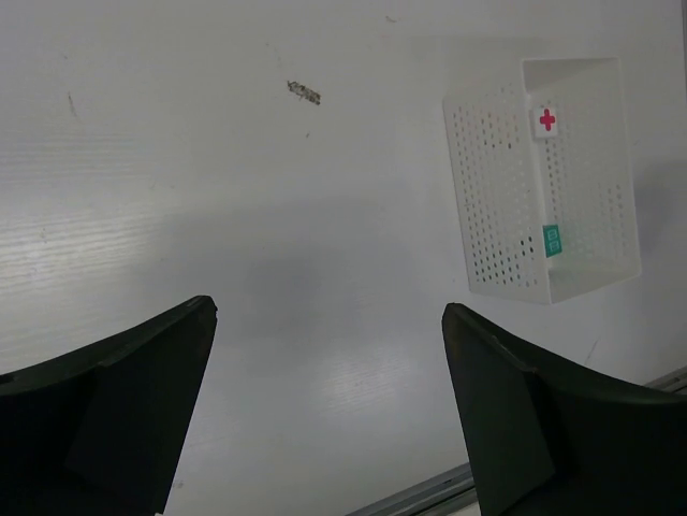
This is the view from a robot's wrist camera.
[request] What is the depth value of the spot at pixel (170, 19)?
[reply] 12.4 in
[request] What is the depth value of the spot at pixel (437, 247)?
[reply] 16.5 in
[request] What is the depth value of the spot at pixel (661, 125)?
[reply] 21.7 in
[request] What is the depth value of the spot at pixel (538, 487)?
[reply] 3.0 in
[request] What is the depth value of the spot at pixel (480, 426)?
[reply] 4.3 in
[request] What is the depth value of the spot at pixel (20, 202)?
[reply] 11.1 in
